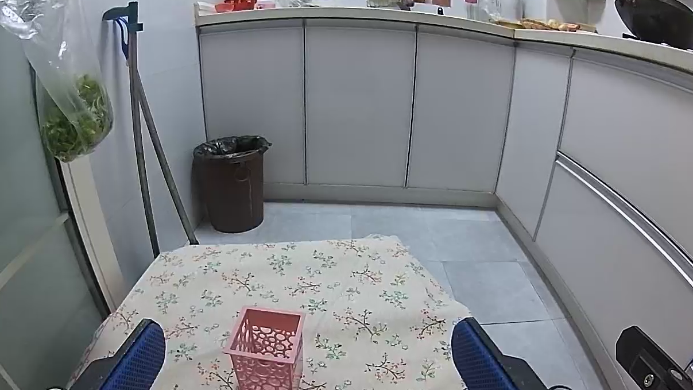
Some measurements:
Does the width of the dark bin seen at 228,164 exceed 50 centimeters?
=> no
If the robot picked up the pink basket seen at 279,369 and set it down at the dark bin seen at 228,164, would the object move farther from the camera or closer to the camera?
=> farther
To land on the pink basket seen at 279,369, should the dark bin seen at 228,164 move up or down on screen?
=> down
